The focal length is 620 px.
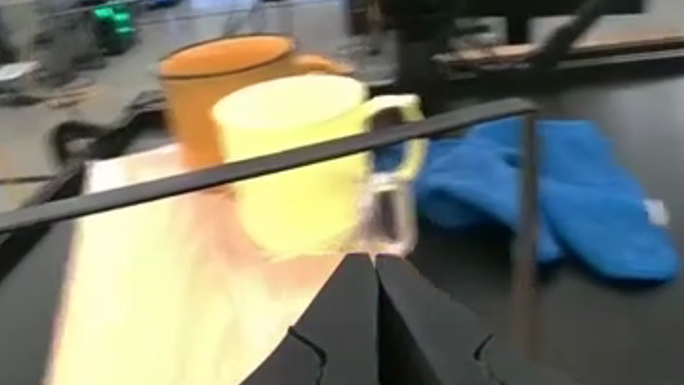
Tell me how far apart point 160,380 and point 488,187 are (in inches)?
10.03

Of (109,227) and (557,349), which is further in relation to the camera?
(109,227)

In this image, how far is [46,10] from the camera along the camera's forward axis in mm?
3997

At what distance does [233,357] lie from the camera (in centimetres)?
31.5

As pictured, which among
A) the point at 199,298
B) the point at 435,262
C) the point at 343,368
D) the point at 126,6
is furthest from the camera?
the point at 126,6

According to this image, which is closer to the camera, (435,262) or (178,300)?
(178,300)

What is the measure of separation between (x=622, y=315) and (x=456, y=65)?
474mm

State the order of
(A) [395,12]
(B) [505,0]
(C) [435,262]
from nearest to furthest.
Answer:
(C) [435,262]
(A) [395,12]
(B) [505,0]

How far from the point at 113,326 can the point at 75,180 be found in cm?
35.0

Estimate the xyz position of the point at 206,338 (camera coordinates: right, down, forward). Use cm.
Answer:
(-7.3, 7.9, 33.2)

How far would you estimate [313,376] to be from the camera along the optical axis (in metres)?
0.064

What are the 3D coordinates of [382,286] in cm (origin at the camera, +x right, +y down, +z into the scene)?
(0.6, 1.4, 9.2)

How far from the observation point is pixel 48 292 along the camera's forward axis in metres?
0.476

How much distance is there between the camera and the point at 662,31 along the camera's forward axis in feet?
2.597

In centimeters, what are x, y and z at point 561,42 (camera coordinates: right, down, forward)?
(25.8, -17.7, 73.3)

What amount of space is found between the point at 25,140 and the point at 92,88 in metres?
0.660

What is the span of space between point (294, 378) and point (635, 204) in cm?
43.5

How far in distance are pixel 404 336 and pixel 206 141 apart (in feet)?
1.277

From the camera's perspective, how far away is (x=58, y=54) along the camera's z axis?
156.97 inches

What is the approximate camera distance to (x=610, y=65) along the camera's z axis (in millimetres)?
740

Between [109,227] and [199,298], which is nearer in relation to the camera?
[199,298]

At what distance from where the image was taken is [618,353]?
1.116 feet

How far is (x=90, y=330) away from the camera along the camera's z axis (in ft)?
1.146
